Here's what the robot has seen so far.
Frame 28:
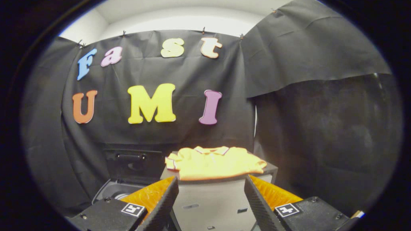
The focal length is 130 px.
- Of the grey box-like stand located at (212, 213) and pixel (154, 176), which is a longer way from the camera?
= pixel (154, 176)
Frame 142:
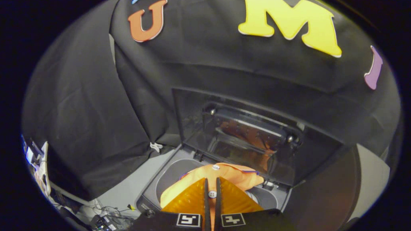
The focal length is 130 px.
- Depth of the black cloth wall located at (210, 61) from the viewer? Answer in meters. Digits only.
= 0.505
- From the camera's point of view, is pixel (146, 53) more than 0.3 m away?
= yes
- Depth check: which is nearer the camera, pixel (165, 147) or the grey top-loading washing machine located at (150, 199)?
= grey top-loading washing machine located at (150, 199)
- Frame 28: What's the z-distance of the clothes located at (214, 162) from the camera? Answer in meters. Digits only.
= 0.420
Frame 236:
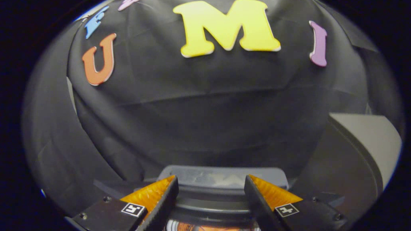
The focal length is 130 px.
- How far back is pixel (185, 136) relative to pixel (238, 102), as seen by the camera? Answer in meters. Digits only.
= 0.092
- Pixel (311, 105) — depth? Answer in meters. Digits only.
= 0.346
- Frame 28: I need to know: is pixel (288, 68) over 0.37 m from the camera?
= yes
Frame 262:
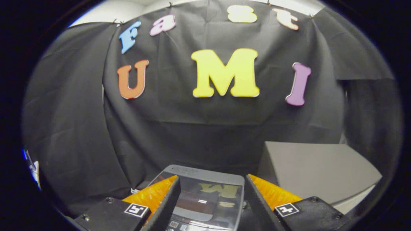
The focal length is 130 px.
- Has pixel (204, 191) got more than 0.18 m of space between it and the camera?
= yes
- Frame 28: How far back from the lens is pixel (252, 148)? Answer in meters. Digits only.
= 0.973
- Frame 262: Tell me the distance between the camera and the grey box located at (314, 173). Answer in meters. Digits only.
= 0.165
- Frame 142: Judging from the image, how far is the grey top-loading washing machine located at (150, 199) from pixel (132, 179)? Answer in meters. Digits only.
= 0.972
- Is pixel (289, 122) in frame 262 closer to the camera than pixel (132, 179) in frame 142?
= yes
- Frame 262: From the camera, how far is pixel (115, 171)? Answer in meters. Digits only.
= 0.810
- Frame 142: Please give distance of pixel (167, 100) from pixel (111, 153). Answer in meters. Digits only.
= 0.767
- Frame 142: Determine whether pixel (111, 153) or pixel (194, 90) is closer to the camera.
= pixel (194, 90)
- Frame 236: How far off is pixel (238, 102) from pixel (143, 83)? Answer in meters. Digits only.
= 0.330
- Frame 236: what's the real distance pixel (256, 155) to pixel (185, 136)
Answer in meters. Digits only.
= 0.296
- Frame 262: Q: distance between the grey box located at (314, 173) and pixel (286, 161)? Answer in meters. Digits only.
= 0.091
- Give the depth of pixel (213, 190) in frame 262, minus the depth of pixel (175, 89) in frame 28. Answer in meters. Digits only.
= -0.519
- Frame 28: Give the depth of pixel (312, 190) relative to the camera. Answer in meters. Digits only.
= 0.401
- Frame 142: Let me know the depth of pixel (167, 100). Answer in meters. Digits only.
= 0.808
